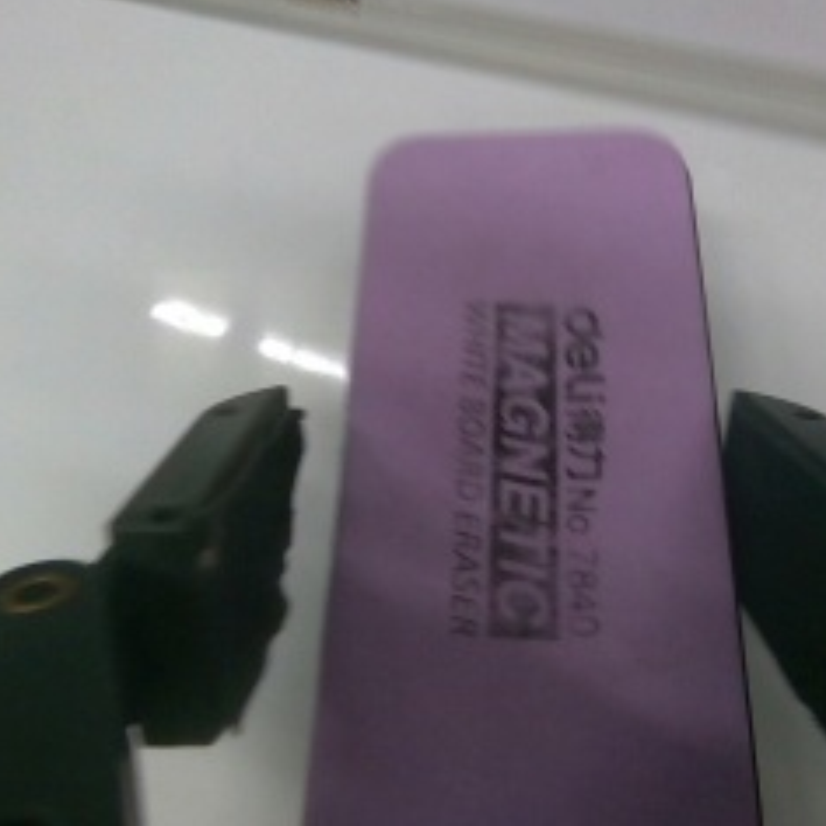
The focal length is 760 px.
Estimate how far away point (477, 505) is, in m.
0.082
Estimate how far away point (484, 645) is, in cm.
7.7
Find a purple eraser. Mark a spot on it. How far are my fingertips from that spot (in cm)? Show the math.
Where the fingertips would meet: pixel (489, 449), depth ≈ 11.2 cm
Purple eraser: pixel (537, 670), depth ≈ 7.6 cm
Forward = object depth - fingertip depth = 7.6 - 11.2 = -3.6 cm
Right of the fingertips ≈ 0.2 cm
Down from the fingertips ≈ 2.0 cm
Distance = √(forward² + right² + down²) = √((-3.6)² + 0.2² + 2.0²) = 4.1 cm
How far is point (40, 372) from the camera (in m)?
0.145
